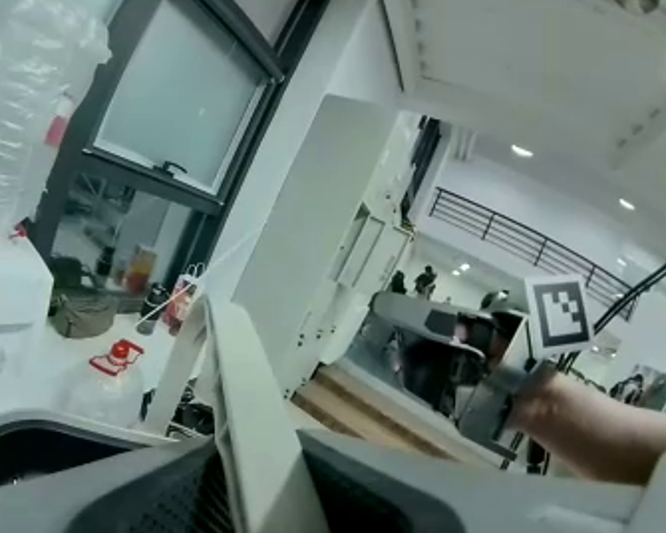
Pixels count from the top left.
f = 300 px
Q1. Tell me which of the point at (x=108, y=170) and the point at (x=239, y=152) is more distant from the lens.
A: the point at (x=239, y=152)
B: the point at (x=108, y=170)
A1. A

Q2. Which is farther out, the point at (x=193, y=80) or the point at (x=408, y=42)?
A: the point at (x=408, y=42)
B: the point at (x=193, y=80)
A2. A

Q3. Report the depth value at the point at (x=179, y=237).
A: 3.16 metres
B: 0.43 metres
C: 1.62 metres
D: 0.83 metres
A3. C

